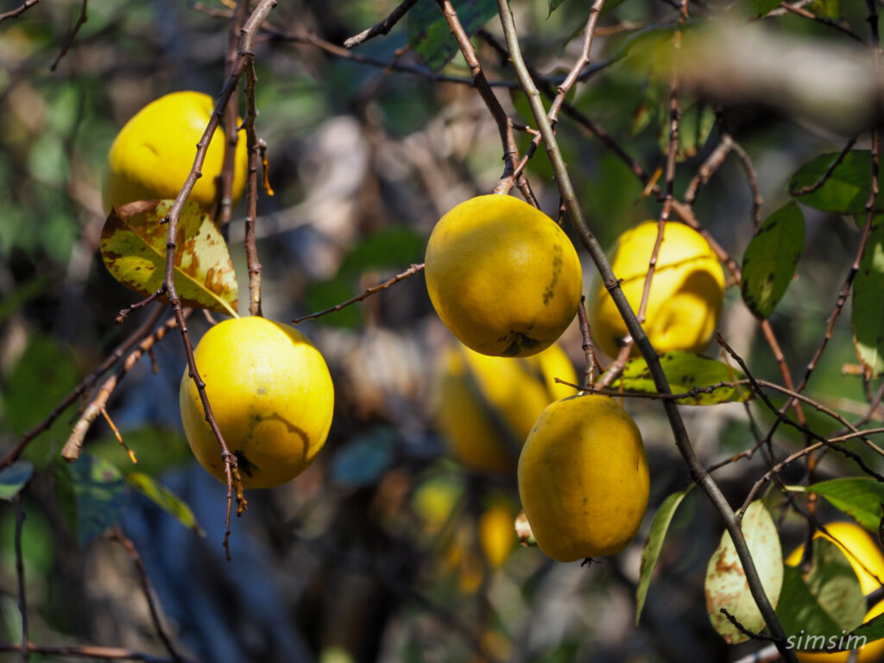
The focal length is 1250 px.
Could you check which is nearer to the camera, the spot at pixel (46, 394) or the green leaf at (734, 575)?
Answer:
The green leaf at (734, 575).
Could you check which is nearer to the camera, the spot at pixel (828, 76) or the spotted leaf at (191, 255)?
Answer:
The spot at pixel (828, 76).
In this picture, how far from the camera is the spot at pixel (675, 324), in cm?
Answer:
About 58.2 cm.
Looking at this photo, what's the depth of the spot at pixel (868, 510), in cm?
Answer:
About 53.6 cm.
